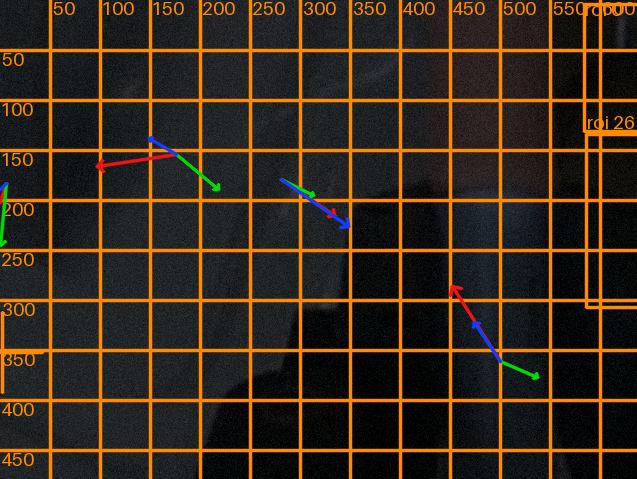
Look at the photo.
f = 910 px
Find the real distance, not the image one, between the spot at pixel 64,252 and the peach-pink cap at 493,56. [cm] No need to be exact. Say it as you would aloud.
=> Twelve centimetres
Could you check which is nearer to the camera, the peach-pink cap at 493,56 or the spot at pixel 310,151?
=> The peach-pink cap at 493,56
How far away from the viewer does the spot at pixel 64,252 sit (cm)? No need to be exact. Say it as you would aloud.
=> Twenty centimetres
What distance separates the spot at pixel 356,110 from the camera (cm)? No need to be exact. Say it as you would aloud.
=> Eighteen centimetres
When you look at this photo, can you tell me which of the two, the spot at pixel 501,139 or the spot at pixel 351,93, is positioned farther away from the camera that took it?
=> The spot at pixel 351,93
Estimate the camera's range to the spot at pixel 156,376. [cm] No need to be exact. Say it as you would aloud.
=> Nineteen centimetres
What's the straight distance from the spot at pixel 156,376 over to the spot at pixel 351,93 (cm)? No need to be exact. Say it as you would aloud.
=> Seven centimetres
